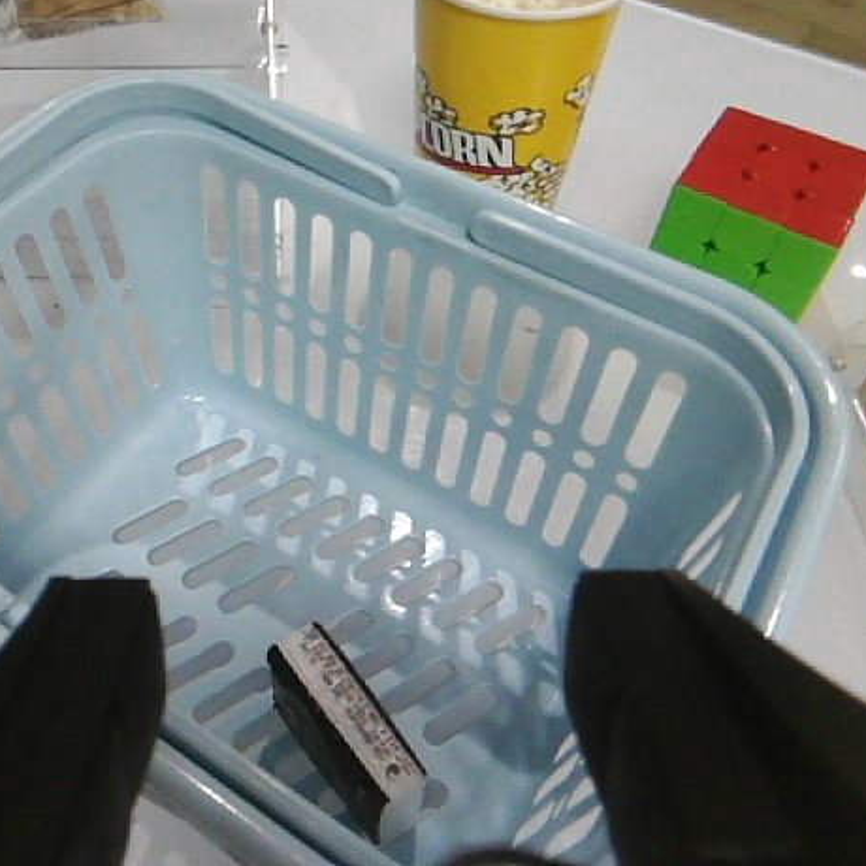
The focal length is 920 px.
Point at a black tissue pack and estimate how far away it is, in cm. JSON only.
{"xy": [345, 725], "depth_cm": 34.3}
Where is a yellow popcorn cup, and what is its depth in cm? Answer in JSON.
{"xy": [518, 68], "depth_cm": 46.1}
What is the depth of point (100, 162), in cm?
38.1
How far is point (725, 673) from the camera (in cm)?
9.0
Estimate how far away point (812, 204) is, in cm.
48.2
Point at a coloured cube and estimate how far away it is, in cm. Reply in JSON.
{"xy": [765, 198], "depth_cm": 48.5}
